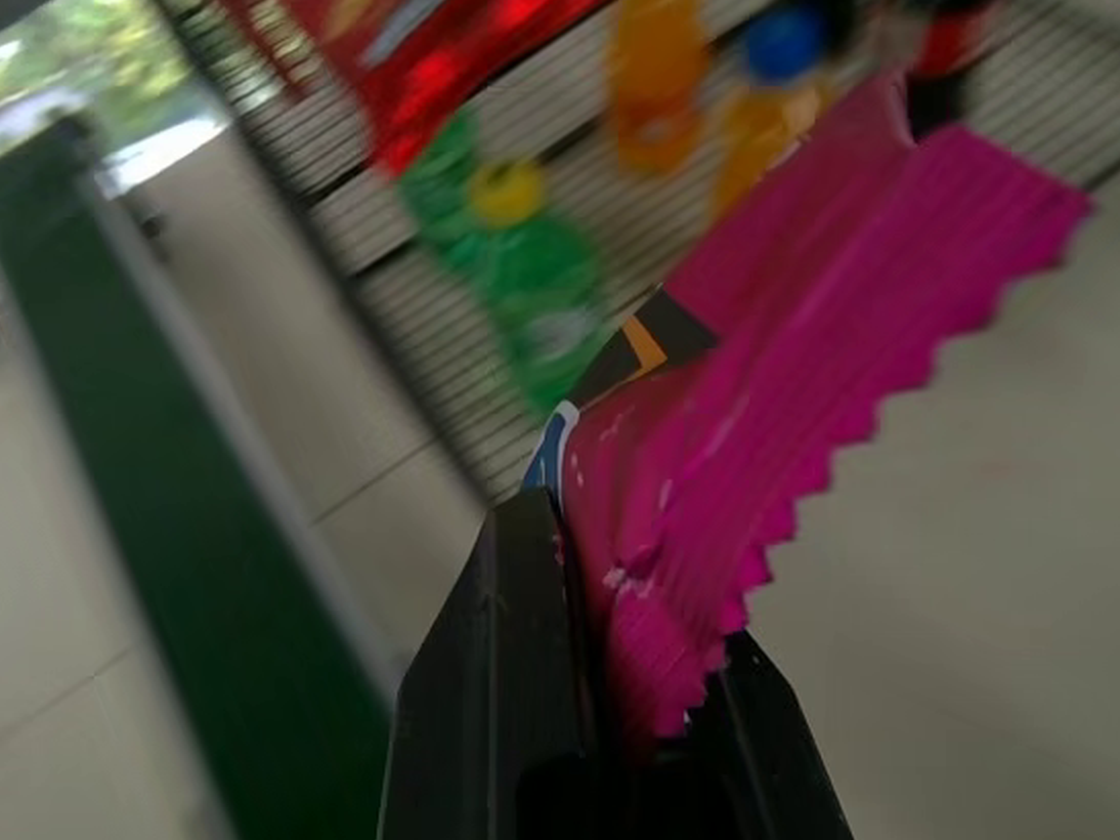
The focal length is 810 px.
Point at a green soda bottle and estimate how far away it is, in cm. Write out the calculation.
Location: (539, 271)
Endpoints: (483, 305), (595, 253)
Span in the image = sqrt((595 - 483)^2 + (305 - 253)^2) = 123 px
True span: about 5.7 cm
Depth = focal length * true span / span in the image = 810 * 5.7 / 123 = 37.5 cm
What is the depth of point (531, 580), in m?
0.070
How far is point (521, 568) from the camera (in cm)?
7.2
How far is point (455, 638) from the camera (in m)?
0.068
